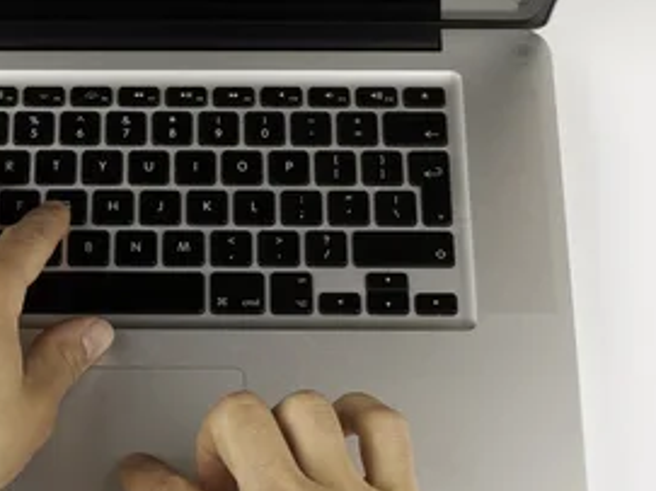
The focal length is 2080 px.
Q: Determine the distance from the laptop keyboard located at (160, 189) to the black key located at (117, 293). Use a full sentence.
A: Between the laptop keyboard located at (160, 189) and the black key located at (117, 293), the distance is 4.6 cm.
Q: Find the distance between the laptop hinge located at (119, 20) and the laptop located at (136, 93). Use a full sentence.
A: Measured in 3D, the distance from the laptop hinge located at (119, 20) to the laptop located at (136, 93) is 3.1 cm.
